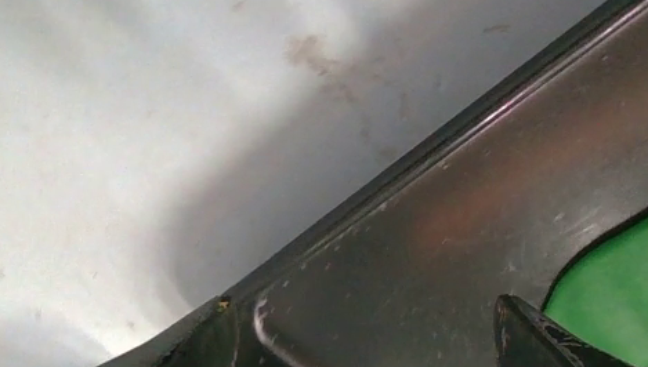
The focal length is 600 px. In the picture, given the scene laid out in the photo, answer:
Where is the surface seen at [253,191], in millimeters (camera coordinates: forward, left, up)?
(211, 24, -3)

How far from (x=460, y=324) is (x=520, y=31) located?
0.115 meters

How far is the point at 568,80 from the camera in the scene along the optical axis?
17.7 centimetres

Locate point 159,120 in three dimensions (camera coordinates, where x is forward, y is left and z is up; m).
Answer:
(0.203, 0.053, 0.020)

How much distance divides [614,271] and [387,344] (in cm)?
9.2

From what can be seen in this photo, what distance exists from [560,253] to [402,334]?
70 mm

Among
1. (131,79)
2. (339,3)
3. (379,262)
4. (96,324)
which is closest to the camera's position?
(339,3)

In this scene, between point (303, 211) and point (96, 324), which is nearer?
point (303, 211)

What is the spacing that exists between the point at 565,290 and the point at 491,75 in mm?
88

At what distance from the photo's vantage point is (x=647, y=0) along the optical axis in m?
0.163

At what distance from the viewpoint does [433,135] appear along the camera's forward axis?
192 millimetres

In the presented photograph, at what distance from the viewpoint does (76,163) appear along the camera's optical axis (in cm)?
21.5

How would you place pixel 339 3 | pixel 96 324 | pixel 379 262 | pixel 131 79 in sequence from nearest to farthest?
pixel 339 3
pixel 131 79
pixel 379 262
pixel 96 324

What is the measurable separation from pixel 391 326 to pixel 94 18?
150mm

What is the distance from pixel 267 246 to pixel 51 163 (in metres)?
0.080

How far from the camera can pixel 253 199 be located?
0.698 feet

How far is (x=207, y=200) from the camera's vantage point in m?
0.215

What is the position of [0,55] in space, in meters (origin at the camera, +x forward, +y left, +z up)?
(0.199, 0.101, 0.040)

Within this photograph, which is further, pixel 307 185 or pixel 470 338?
pixel 470 338

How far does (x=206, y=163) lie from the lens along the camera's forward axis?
8.20 inches

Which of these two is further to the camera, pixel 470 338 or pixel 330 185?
pixel 470 338

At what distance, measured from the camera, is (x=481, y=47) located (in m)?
0.177

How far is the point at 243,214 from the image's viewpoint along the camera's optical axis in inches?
8.52
